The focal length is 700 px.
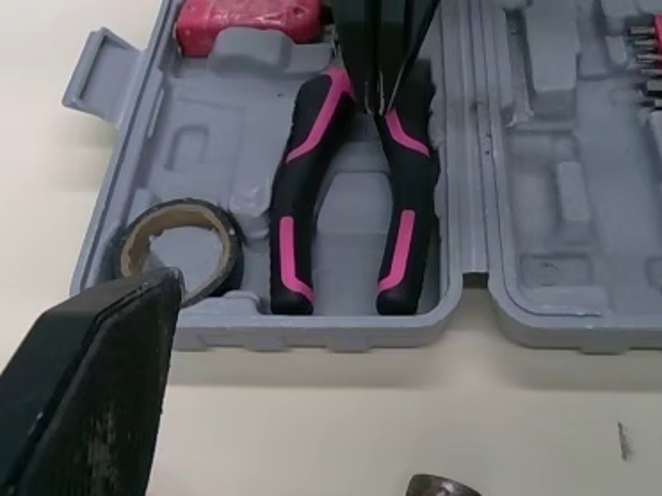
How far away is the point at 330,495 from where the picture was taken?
19.5 centimetres

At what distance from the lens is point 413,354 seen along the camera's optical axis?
0.214 m

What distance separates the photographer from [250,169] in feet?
0.778

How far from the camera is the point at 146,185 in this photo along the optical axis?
0.813 feet

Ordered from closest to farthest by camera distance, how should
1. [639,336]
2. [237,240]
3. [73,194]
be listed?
1. [639,336]
2. [237,240]
3. [73,194]

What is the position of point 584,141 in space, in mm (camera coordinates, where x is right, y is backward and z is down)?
(87, -237, -37)

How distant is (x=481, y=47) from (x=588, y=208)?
7.7 cm

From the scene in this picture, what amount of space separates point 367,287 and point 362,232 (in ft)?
0.066

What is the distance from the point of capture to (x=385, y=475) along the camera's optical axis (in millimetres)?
195

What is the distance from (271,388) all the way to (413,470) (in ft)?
0.160

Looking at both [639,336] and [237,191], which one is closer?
[639,336]

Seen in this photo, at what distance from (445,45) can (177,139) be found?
0.105 meters

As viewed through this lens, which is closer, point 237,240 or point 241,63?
point 237,240

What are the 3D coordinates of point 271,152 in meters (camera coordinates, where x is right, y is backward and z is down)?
(-0.021, -0.242, -0.033)

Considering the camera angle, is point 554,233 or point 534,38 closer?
point 554,233

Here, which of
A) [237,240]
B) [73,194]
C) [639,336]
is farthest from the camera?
[73,194]

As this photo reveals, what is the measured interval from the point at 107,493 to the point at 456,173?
16.8 cm

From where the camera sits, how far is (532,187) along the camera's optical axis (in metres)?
0.228

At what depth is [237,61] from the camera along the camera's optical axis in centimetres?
26.9

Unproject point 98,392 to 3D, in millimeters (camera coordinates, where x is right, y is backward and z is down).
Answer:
(-23, -71, 14)

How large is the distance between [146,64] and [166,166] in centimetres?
4.2

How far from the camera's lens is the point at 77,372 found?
0.222 feet

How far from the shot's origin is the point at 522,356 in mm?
210
